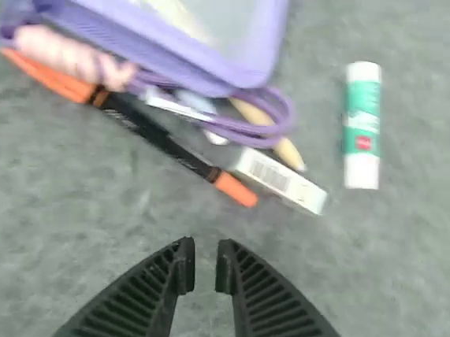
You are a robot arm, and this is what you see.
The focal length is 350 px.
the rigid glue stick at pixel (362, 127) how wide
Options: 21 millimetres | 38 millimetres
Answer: 21 millimetres
